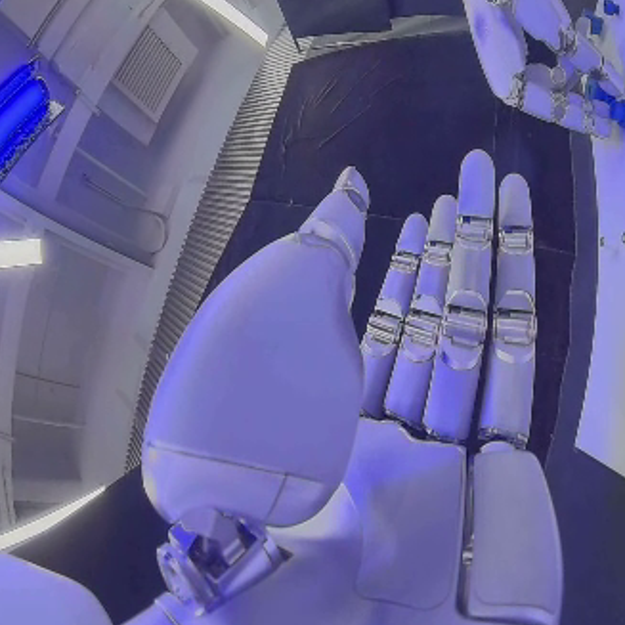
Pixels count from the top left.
Operator: Find the distance between point 280,96 and the camera.
Robot: 136 cm
Operator: Quick one: depth of point 136,199?
Robot: 169 cm
Operator: dist point 280,96 to point 283,98?
Robot: 15 cm
Operator: depth of point 348,46
Robot: 106 cm
Operator: Tell me how far into the scene point 283,98 sits, measured from the camera.
Robot: 125 cm
Operator: is point 306,150 closer than 210 cm to the camera
Robot: yes
Operator: What's the camera depth reading for point 186,31?
Robot: 158 cm
